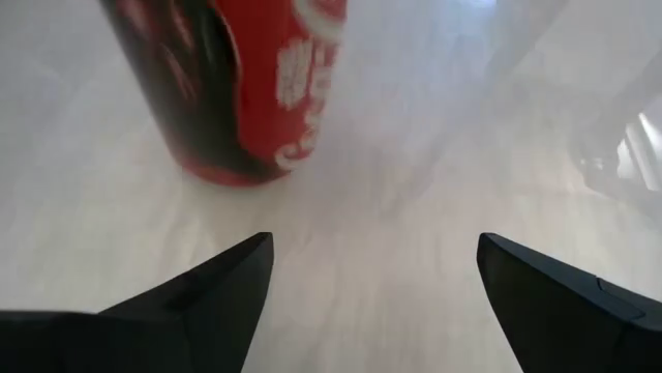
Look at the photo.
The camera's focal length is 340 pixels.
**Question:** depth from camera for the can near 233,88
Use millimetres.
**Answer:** 89

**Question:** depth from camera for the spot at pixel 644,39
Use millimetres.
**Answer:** 246

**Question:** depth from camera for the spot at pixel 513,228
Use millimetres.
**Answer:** 152

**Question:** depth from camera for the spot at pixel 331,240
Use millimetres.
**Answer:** 134

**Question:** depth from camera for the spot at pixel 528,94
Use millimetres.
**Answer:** 195

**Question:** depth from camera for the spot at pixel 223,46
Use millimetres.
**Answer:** 78

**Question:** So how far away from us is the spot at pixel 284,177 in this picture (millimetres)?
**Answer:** 143

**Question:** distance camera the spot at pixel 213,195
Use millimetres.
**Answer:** 134

